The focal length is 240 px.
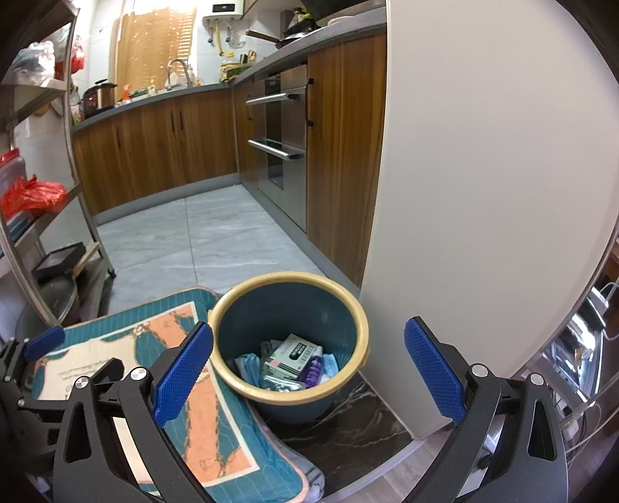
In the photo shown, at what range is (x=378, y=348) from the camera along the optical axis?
44.6cm

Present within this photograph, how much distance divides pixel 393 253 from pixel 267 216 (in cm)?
100.8

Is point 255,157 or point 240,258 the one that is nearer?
point 240,258

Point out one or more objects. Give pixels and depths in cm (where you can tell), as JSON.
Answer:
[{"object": "green-and-white box", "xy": [295, 353], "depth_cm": 47.6}, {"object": "cushion", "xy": [186, 406]}, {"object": "purple packet", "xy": [313, 367], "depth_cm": 44.8}]

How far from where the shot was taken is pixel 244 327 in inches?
17.80

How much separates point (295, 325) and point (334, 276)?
0.304 meters

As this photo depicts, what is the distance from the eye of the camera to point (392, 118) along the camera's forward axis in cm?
26.3

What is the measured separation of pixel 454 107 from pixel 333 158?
43.2cm

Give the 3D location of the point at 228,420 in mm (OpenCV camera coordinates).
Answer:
(-108, 220, 250)

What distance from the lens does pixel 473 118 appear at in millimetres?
171

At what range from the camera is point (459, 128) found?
0.624ft

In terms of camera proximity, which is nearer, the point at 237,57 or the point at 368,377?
the point at 368,377

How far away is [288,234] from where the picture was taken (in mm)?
1071

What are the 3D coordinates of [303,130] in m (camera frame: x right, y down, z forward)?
(-0.019, -0.394, 0.675)

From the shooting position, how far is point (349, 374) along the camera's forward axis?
0.949 feet

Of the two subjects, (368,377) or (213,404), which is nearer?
(213,404)

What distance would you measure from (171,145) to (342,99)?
4.437 feet

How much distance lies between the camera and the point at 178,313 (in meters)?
0.401
